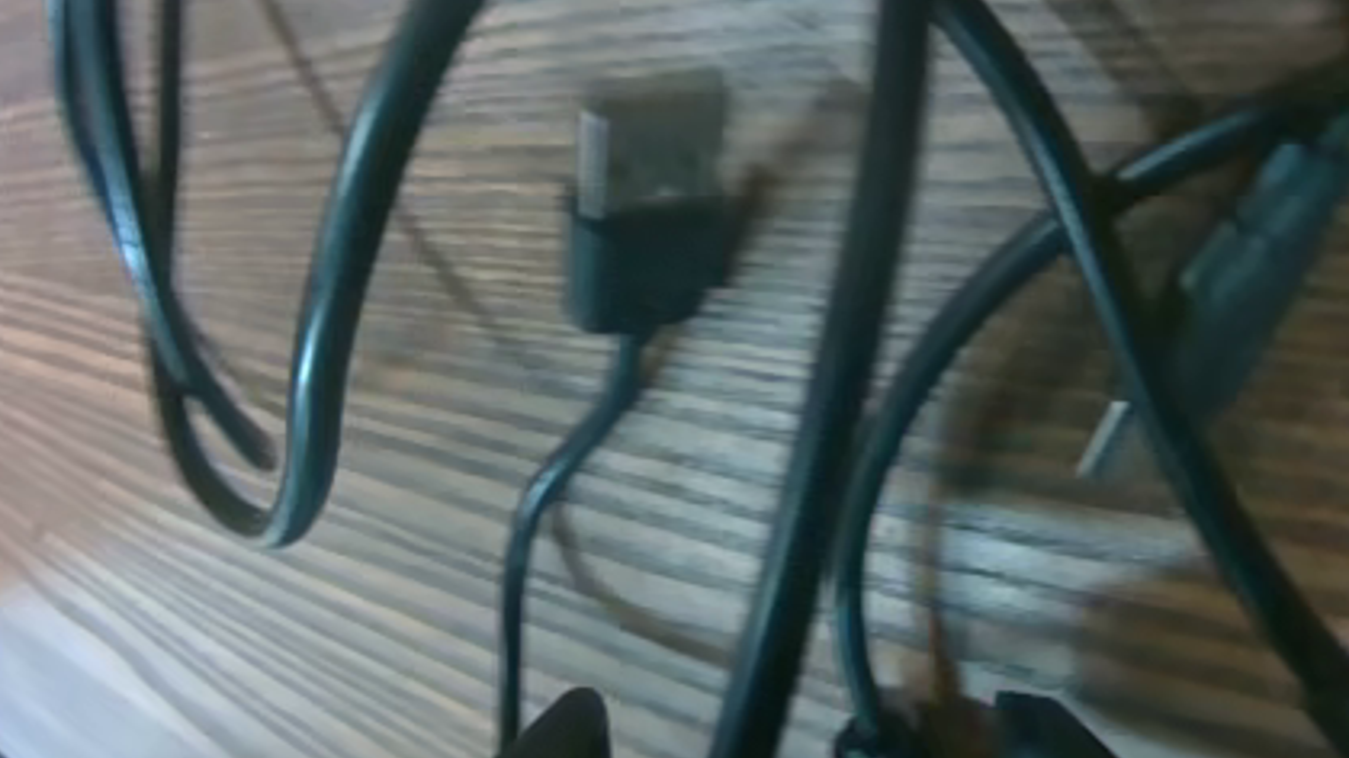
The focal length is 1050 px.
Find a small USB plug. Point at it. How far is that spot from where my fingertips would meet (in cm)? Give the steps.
Where the fingertips would meet: pixel (812, 743), depth ≈ 9.5 cm
Small USB plug: pixel (650, 207), depth ≈ 10.2 cm
Forward = object depth - fingertip depth = 10.2 - 9.5 = 0.7 cm
Right of the fingertips ≈ -1.6 cm
Down from the fingertips ≈ -5.0 cm
Distance = √(forward² + right² + down²) = √(0.7² + (-1.6)² + (-5.0)²) = 5.3 cm
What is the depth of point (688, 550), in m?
0.13
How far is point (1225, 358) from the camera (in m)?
0.08
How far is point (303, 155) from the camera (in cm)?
15.1
